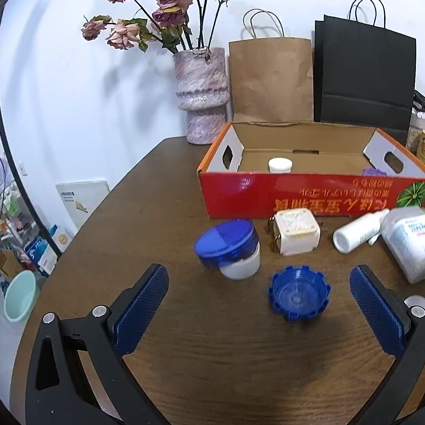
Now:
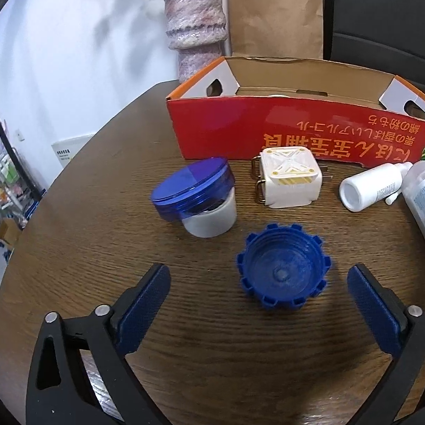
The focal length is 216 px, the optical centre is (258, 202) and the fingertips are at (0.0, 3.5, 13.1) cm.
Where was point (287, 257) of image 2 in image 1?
[300, 287]
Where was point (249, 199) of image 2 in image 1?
[267, 249]
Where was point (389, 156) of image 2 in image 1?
[370, 207]
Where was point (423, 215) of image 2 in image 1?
[397, 250]
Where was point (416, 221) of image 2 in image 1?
[392, 254]
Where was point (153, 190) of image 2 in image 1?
[194, 245]
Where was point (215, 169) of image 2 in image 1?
[246, 232]
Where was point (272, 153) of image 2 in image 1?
[283, 216]
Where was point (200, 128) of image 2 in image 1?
[225, 195]
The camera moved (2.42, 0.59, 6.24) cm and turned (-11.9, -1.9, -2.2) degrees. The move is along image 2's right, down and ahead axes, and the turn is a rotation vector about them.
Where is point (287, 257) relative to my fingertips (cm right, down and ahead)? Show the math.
Match in image 1: (300, 287)
Lens distortion: too large to triangulate
Estimated depth ≈ 13.4 cm
Right of the camera = (x - centre x) * depth / focal length = (287 - 258) * 13.4 / 216 = 1.8 cm
Down from the camera = (y - centre y) * depth / focal length = (257 - 202) * 13.4 / 216 = 3.4 cm
Offset = (right, down, depth) - fingertips = (1.8, 3.4, 13.4) - (0.0, 3.5, 13.1) = (1.8, -0.1, 0.3) cm
Between the fingers? yes
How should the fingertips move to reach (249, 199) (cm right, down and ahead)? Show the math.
Match in image 1: (267, 249)
Lens distortion: small
With the camera's turn undone = (267, 249) rotated by (11.9, 1.9, 2.2) degrees = (273, 204)
Disparity in x = 273 - 249 = 24 px
Pixels from centre = 273 - 258 = 15 px
Depth = (focal length * move right - pixels from centre * move ahead) / disparity = (216 * 2.42 - 15 * 6.24) / 24 = (522.72 - 93.6) / 24 = 429.12 / 24 = 17.9 cm
Right of the camera = (x - centre x) * depth / focal length = (249 - 258) * 17.9 / 216 = -0.7 cm
Down from the camera = (y - centre y) * depth / focal length = (199 - 202) * 17.9 / 216 = -0.2 cm
Offset = (right, down, depth) - fingertips = (-0.7, -0.2, 17.9) - (0.0, 3.5, 13.1) = (-0.7, -3.7, 4.8) cm
Between the fingers? no
